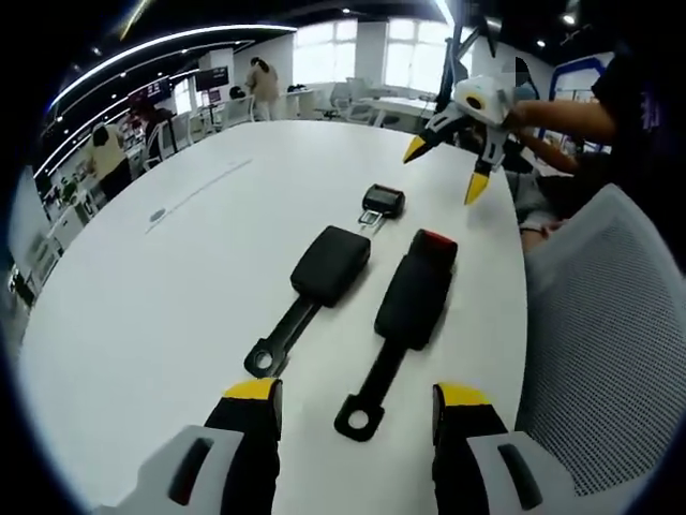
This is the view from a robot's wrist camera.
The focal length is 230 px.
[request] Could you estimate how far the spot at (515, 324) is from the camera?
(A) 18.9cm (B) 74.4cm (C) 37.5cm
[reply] (A)
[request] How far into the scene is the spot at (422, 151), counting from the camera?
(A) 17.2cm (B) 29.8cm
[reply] (B)
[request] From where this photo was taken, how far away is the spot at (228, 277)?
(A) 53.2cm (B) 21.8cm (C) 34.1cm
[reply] (B)
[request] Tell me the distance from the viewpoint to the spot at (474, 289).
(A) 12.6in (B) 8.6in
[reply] (B)
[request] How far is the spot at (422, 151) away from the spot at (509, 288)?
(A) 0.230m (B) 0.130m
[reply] (A)
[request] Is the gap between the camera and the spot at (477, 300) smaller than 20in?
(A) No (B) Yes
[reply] (B)
